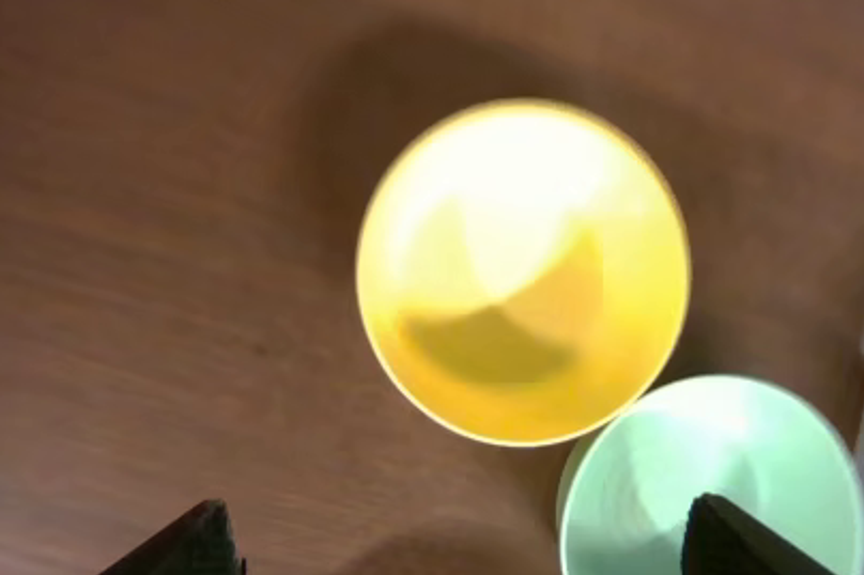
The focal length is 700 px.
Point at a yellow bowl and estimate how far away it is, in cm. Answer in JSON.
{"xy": [520, 249], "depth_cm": 29.6}
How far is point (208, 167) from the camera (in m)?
0.283
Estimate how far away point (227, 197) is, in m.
0.284
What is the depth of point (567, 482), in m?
0.286
